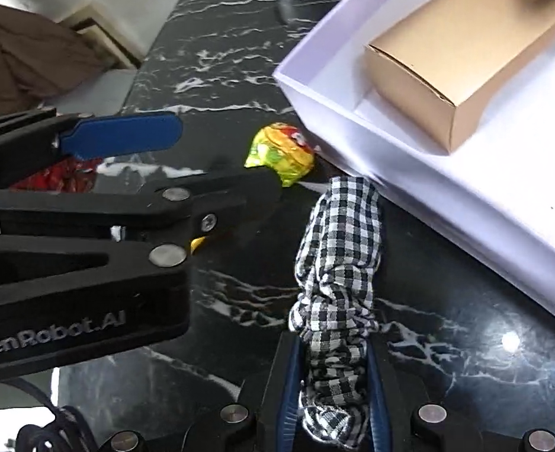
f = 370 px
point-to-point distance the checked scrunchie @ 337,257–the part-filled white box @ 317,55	3 inches
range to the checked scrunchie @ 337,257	4 inches
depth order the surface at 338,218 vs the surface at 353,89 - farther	the surface at 353,89
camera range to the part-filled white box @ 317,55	5 inches
